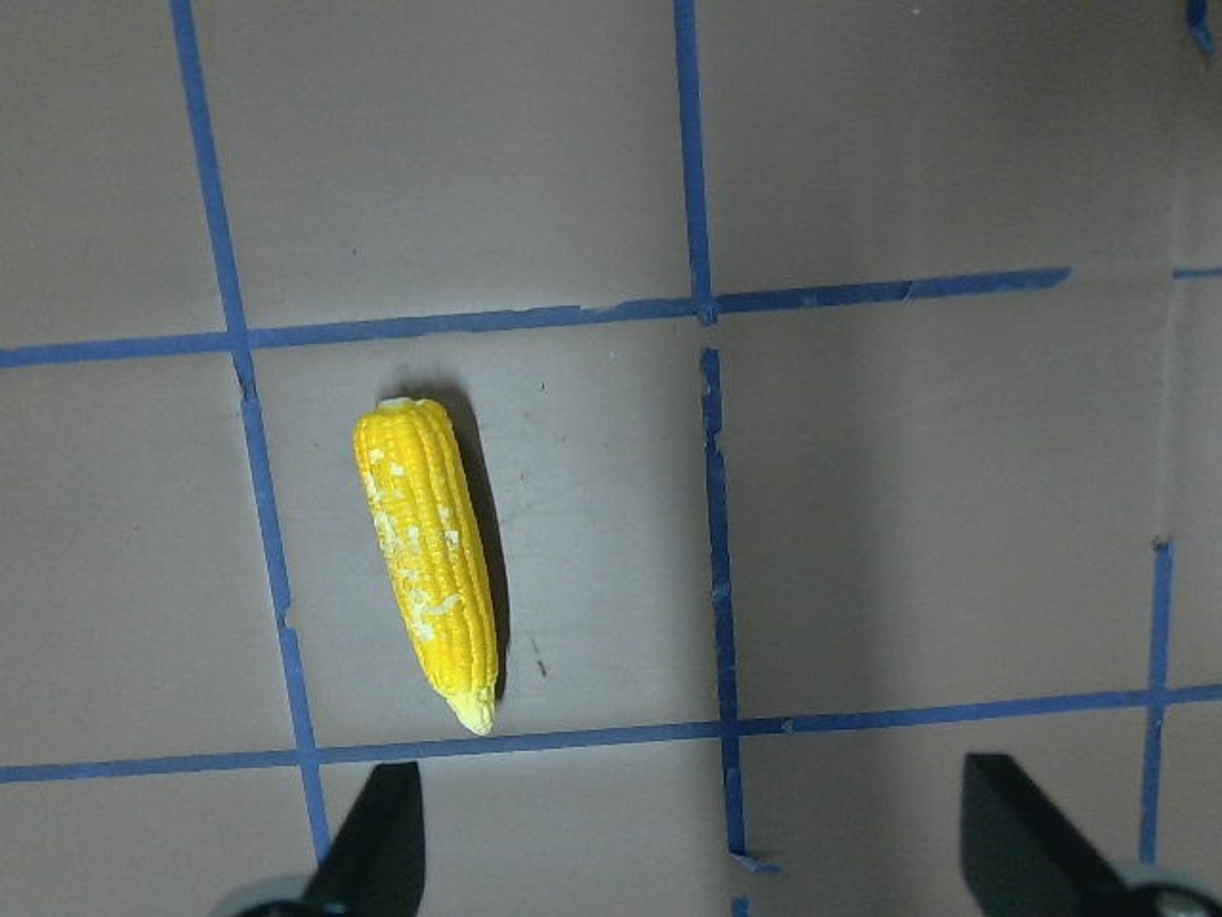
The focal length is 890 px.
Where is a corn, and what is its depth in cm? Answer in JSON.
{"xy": [405, 444], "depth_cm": 41.7}
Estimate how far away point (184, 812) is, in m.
0.512
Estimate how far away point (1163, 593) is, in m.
0.482
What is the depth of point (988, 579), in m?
0.480
